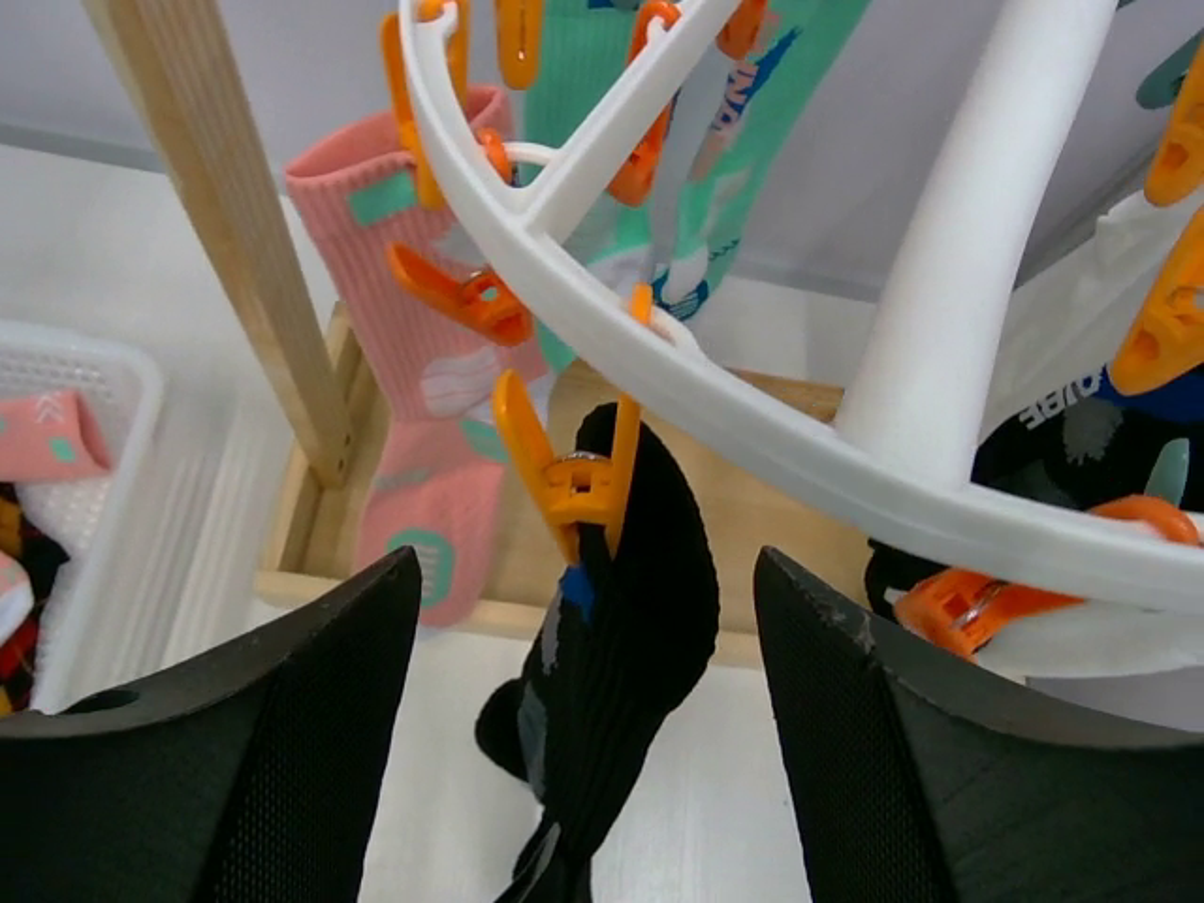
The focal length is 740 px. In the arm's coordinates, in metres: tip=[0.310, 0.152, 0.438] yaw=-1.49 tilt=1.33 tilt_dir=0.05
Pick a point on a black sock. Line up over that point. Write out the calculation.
Black sock: pixel (633, 638)
Where the gripper would land: (496, 741)
Gap right in the image ≈ 0.027 m
Gap up in the image ≈ 0.002 m
Image right, in the arm's axes = (cos(yaw), sin(yaw)) = (cos(-1.49), sin(-1.49)) = (0.081, -0.997)
Image up, in the arm's axes = (-sin(yaw), cos(yaw)) = (0.997, 0.081)
Move = gap right * image right + gap up * image up = 0.027 * (0.081, -0.997) + 0.002 * (0.997, 0.081) = (0.004, -0.027) m
New position = tip + move = (0.310, 0.152) + (0.004, -0.027) = (0.314, 0.125) m
Distance to move = sqrt(0.004^2 + (-0.027)^2) = 0.027 m
Lined up before the move (within 0.02 m)? 0.027 >= 0.02, so no
